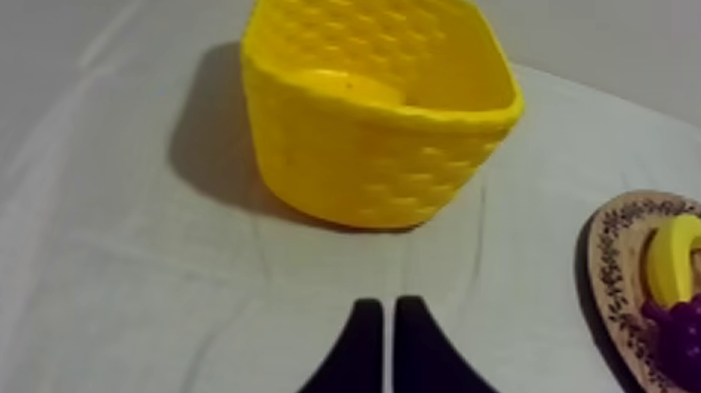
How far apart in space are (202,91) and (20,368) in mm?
299

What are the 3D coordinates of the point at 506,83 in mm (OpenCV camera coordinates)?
(108, -79, 387)

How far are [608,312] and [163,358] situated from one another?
12.16 inches

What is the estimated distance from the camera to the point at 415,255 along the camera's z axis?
406mm

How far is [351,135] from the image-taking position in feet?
1.090

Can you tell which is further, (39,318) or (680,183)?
(680,183)

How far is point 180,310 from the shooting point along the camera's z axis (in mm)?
322

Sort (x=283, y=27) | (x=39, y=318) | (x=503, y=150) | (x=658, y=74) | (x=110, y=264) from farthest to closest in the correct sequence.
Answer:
(x=658, y=74) → (x=503, y=150) → (x=283, y=27) → (x=110, y=264) → (x=39, y=318)

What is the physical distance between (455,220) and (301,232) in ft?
0.421

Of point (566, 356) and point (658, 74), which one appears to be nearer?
point (566, 356)

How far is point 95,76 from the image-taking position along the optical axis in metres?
0.471

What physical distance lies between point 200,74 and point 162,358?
296 mm

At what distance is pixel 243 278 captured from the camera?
1.158 ft

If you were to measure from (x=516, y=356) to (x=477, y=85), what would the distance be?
0.206 metres

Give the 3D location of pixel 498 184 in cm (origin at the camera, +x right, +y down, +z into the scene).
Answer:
(13.2, -1.1, 50.1)

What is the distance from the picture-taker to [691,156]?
653 millimetres

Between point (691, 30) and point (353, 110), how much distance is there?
0.577 meters

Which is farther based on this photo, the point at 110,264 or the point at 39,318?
the point at 110,264

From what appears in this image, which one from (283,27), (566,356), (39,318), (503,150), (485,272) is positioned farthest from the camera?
(503,150)

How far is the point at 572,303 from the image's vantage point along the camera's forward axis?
1.342 feet

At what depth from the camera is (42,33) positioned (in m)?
0.503

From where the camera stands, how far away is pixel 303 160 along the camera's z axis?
358mm

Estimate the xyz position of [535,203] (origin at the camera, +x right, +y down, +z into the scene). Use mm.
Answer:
(164, 7, 493)
